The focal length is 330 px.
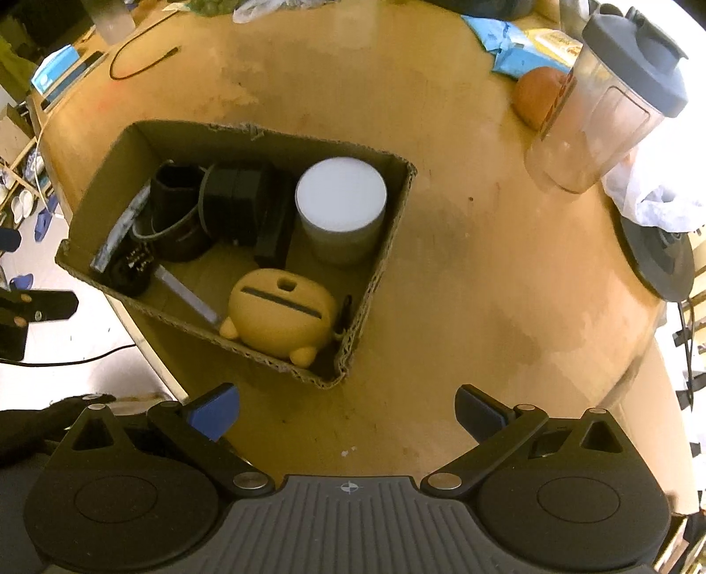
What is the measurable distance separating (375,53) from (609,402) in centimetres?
44.2

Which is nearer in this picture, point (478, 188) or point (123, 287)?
point (123, 287)

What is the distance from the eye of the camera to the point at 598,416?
0.07 m

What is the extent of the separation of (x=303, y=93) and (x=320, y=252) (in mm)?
201

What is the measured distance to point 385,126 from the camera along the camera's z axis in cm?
27.7

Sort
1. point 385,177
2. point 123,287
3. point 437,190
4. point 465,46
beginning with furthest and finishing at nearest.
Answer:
point 465,46 → point 437,190 → point 123,287 → point 385,177

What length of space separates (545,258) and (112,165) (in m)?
0.37

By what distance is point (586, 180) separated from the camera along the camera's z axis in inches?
8.67

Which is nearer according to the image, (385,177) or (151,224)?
(385,177)

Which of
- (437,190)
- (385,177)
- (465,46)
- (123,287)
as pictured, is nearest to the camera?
(385,177)

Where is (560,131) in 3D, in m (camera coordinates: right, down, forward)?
(0.172, -0.144, 0.202)

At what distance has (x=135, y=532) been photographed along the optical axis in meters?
0.04

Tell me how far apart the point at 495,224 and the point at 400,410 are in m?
0.17

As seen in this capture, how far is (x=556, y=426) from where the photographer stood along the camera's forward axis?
0.07 m

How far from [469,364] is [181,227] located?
0.755ft

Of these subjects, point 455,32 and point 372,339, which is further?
point 455,32

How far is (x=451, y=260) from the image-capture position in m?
0.25

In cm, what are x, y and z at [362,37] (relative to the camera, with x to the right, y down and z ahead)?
(1.7, -34.3, 31.6)

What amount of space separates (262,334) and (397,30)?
1.387ft

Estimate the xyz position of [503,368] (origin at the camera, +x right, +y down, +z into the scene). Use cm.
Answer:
(11.6, 4.6, 22.7)

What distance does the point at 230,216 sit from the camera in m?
0.20

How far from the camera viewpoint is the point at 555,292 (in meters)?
0.24

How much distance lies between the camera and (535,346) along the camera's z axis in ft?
0.75
